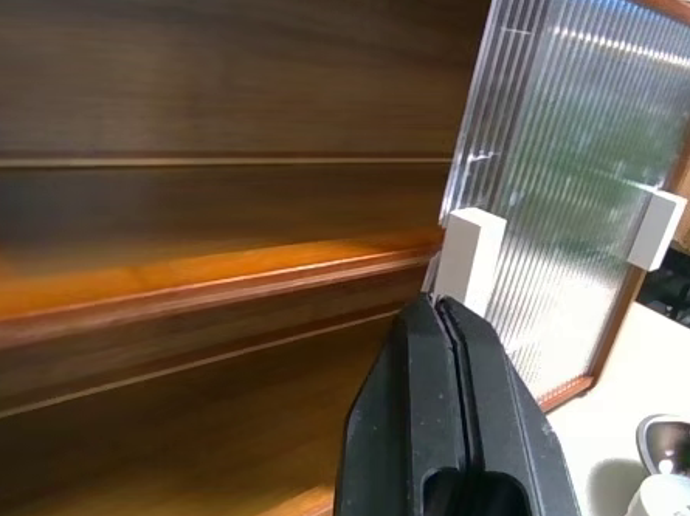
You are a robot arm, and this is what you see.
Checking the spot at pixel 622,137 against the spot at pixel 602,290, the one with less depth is the spot at pixel 622,137.
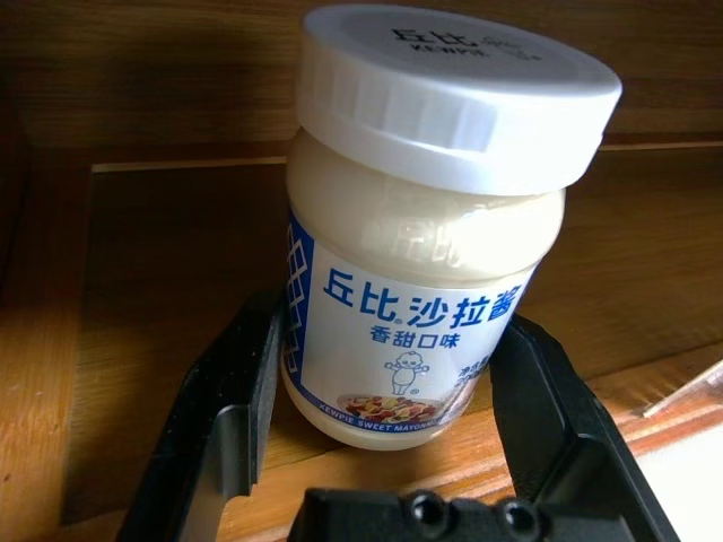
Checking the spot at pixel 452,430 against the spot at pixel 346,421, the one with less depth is the spot at pixel 346,421.
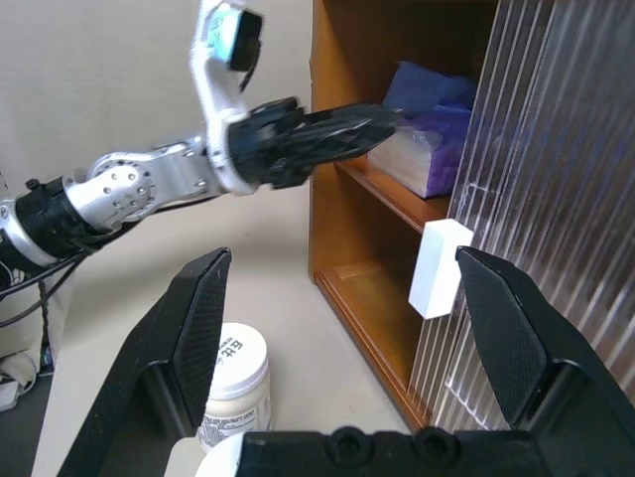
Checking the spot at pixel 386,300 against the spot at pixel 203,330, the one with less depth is the spot at pixel 203,330.
